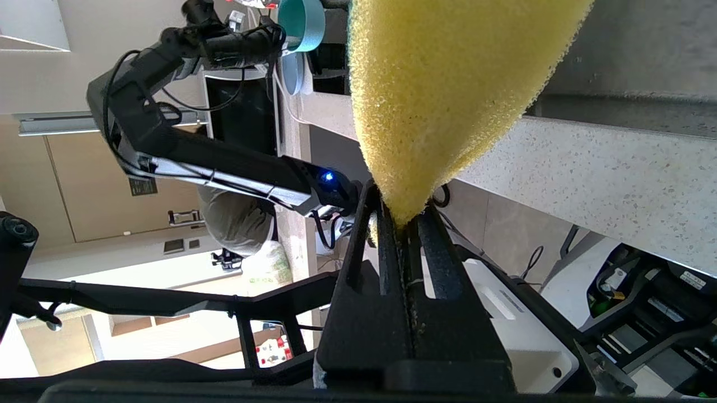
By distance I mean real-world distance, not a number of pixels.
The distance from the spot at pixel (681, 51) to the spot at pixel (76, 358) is 3976 millimeters.
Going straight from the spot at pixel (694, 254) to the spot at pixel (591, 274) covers 816 millimeters.
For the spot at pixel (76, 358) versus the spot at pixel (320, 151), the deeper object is the spot at pixel (76, 358).
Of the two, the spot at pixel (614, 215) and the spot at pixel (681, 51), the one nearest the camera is the spot at pixel (614, 215).
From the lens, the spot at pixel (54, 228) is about 2918 millimeters away.
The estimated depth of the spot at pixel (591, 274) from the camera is 1000 millimeters.
